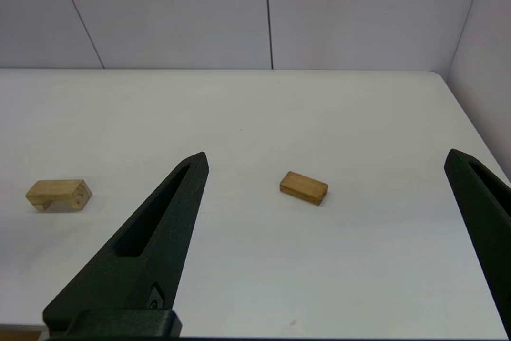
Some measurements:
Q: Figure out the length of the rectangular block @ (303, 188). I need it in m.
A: 0.07 m.
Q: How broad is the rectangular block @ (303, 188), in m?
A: 0.03 m.
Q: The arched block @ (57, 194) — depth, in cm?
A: 41 cm.
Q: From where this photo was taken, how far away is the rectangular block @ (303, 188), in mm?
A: 435 mm.
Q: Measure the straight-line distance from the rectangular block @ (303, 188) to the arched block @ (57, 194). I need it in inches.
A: 13 in.
